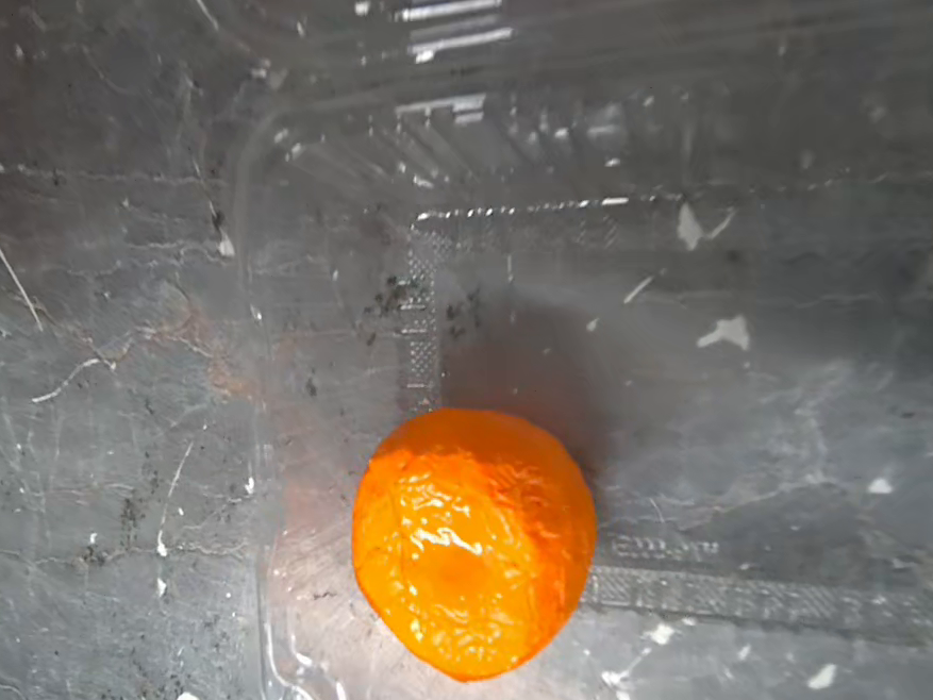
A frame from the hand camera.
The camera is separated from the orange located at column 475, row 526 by 15.1 cm.
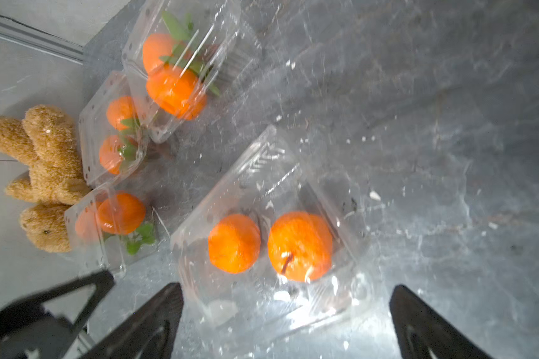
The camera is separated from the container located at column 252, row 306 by 25.0 cm.
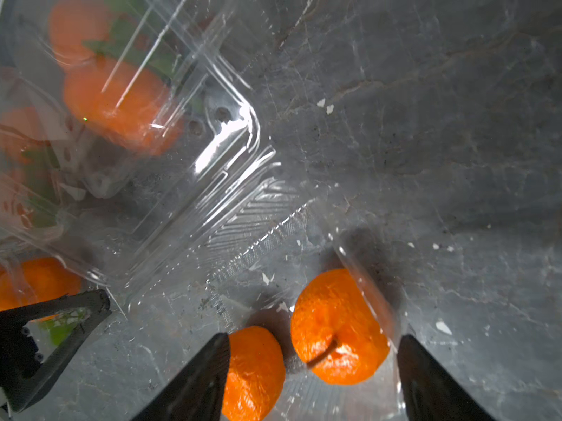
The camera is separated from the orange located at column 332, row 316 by 12.8 cm.
